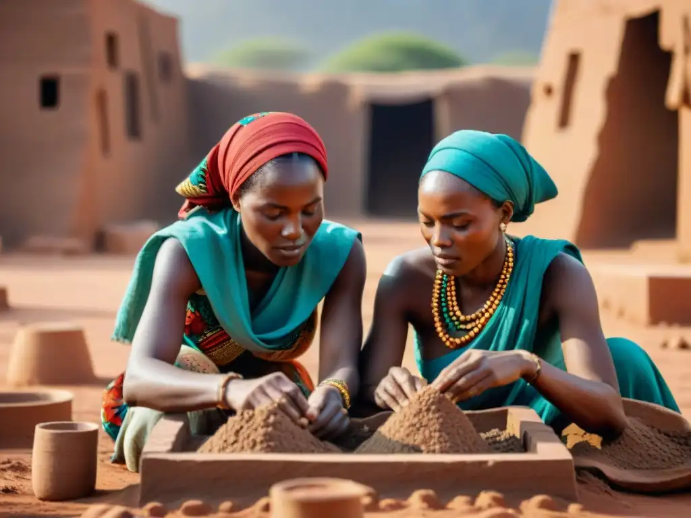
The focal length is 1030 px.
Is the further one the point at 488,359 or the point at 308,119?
the point at 308,119

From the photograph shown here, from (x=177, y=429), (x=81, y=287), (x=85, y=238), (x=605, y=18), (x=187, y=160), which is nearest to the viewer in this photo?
(x=177, y=429)

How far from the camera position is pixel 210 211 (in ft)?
12.1

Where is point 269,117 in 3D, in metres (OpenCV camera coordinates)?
(-0.25, -0.47, 3.42)

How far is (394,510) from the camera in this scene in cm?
253

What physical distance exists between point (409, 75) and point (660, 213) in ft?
32.9

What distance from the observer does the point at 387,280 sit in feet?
11.7

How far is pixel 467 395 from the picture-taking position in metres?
2.98

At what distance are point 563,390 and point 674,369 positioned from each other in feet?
10.2

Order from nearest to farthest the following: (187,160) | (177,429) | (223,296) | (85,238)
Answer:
(177,429)
(223,296)
(85,238)
(187,160)

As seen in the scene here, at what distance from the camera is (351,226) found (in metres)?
20.0

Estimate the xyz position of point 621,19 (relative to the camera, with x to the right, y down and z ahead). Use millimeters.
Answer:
(3438, -2984, 12828)

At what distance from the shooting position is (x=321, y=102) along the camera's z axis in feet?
72.2

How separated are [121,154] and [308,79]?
574cm

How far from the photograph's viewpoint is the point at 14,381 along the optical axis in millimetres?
5699

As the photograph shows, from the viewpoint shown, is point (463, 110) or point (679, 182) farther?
point (463, 110)

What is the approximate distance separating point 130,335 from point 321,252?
0.84 m

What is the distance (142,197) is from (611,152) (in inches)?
366

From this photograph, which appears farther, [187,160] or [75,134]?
[187,160]

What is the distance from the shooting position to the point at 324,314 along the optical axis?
3.54 metres

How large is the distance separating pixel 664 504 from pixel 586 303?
685 millimetres

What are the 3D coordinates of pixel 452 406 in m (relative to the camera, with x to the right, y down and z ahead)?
(0.30, 0.41, 2.88)

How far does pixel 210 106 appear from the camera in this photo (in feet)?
72.8
